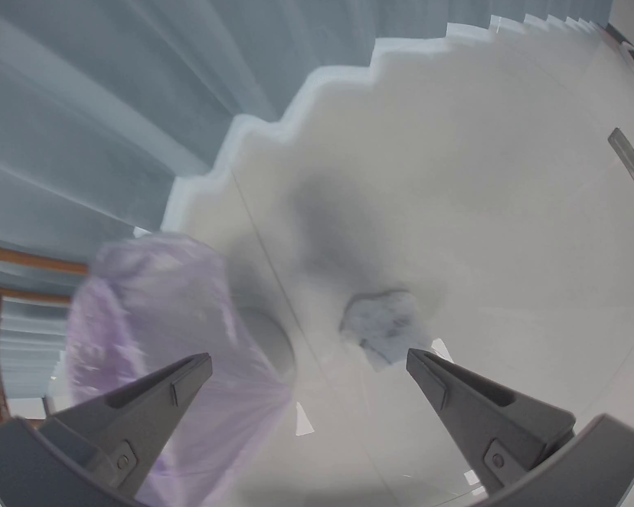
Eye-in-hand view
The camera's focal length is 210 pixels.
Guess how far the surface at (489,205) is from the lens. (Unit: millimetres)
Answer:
Its depth is about 245mm.
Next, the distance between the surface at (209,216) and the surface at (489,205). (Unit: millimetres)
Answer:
Around 485mm, point to point.
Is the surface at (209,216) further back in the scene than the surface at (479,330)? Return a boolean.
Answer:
True
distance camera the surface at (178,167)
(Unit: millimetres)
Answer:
Looks like 383mm.
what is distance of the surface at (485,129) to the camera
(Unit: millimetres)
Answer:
It's 257mm away.
